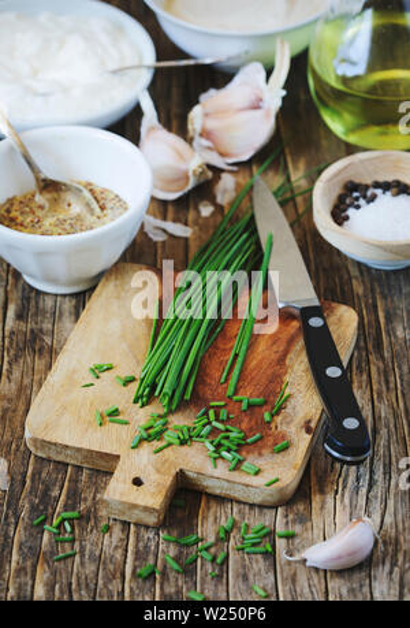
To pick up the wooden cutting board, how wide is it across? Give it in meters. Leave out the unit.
0.155
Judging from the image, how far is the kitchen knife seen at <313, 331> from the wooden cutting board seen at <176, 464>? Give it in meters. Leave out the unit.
0.113
